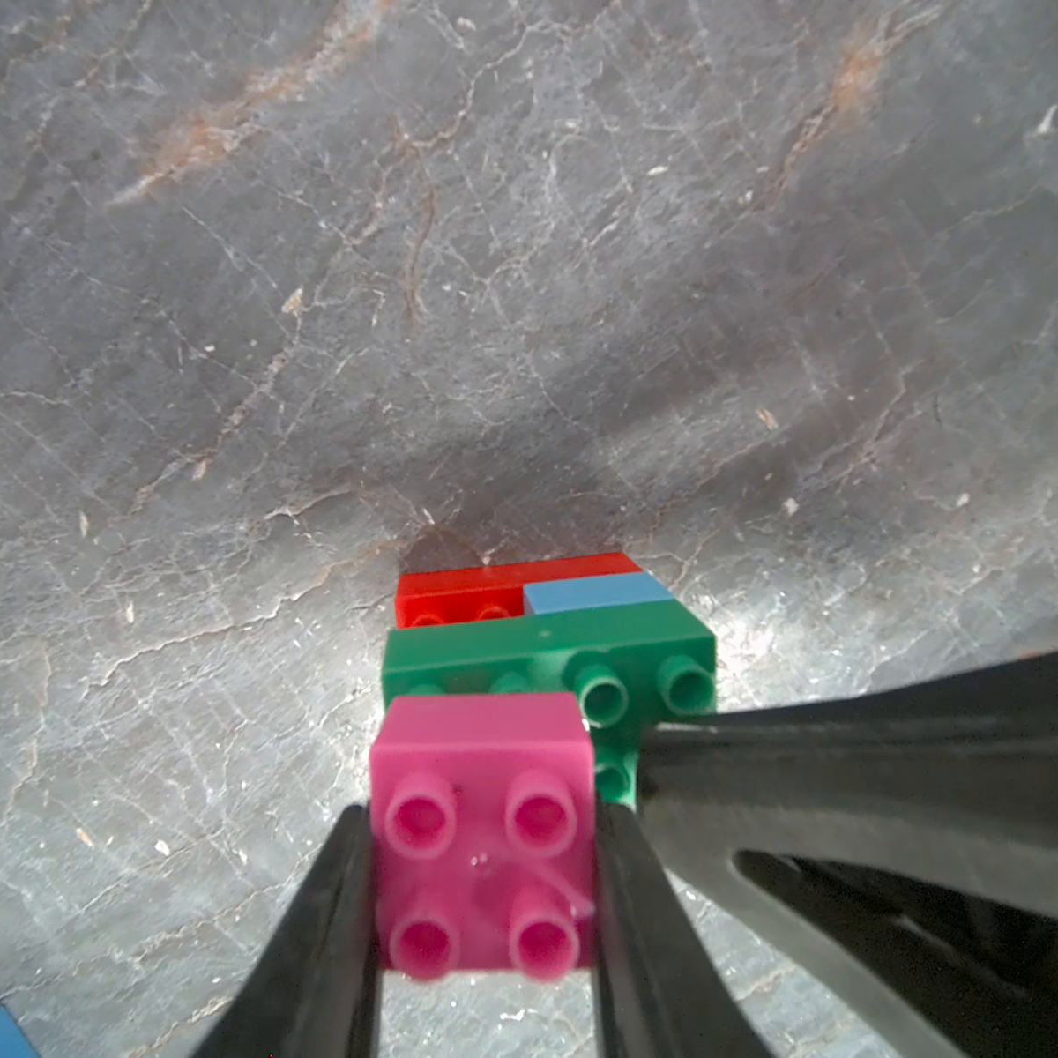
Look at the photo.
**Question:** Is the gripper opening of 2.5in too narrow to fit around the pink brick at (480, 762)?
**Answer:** No

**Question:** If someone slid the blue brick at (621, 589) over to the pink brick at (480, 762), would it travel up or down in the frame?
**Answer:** Down

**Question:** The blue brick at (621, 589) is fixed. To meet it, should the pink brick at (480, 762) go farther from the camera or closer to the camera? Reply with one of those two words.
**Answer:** Farther

